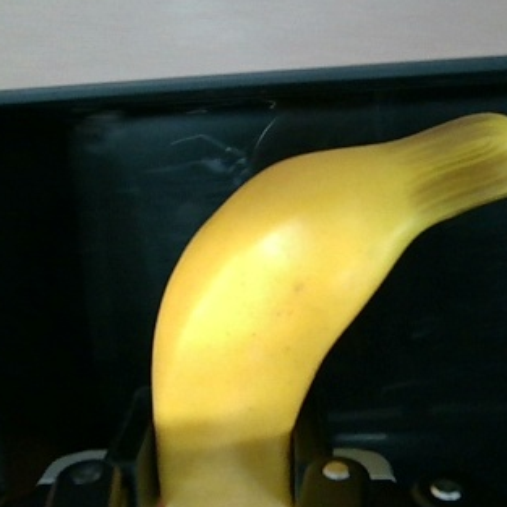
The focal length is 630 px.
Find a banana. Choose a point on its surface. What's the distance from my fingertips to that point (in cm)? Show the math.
Where the fingertips would meet: at (229, 424), depth ~ 16.4 cm
Banana: at (287, 261), depth ~ 12.6 cm
Ahead = object depth - fingertip depth = 12.6 - 16.4 = -3.8 cm
Right of the fingertips ~ 1.4 cm
Down from the fingertips ~ -4.7 cm
Straight-line distance = sqrt(ahead**2 + right**2 + down**2) = sqrt((-3.8)**2 + 1.4**2 + (-4.7)**2) = 6.2 cm
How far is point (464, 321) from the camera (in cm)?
28.4
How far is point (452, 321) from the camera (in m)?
0.285
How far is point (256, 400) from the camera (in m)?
0.131
